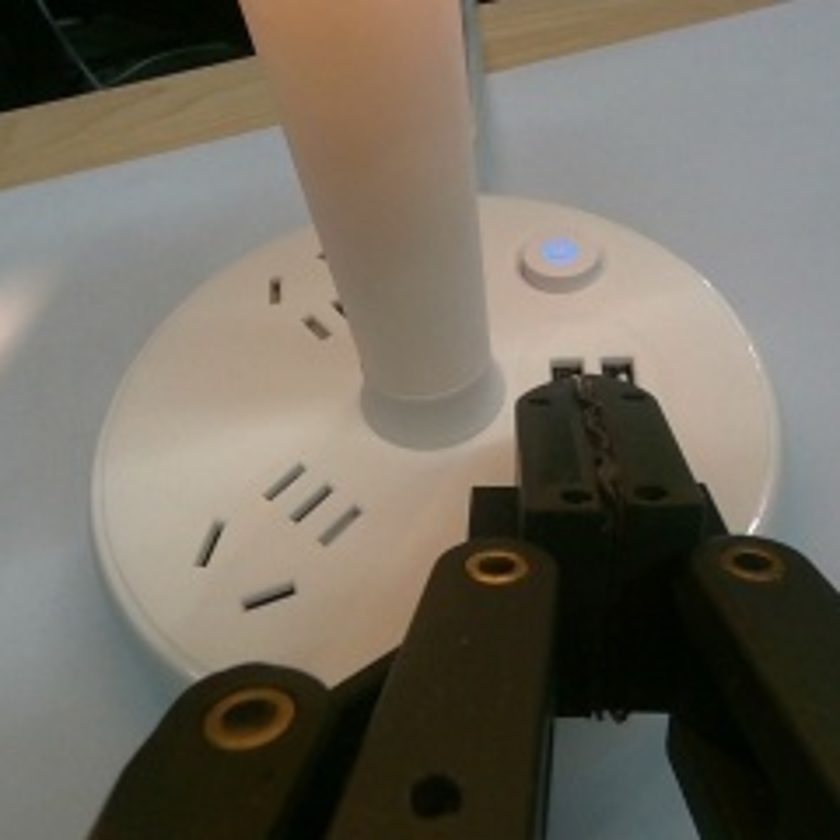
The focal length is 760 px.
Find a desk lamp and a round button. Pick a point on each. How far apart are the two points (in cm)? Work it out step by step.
Desk lamp: pixel (309, 428), depth ~ 12.7 cm
Round button: pixel (554, 257), depth ~ 14.6 cm
Gap in the image plane ~ 5.3 cm
Depth gap = 14.6 - 12.7 = 1.9 cm
Straight-line distance = sqrt(gap in the image plane**2 + depth gap**2) = sqrt(5.3**2 + 1.9**2) = 5.6 cm
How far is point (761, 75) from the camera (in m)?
0.245
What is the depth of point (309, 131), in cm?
8.4
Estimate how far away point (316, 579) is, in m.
0.110
